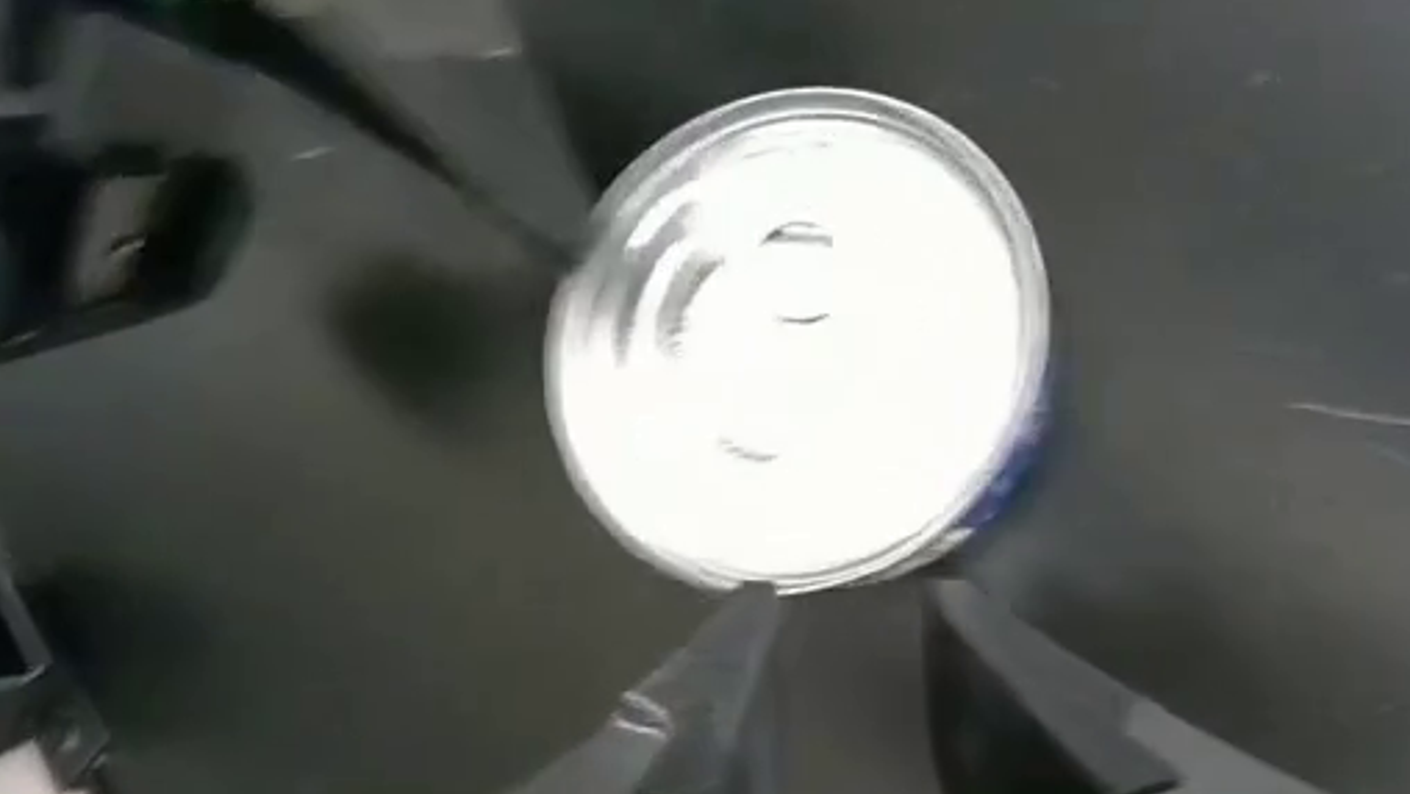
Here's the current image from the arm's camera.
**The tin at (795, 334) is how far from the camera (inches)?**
roughly 5.9 inches

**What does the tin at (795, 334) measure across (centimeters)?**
roughly 8.4 centimeters

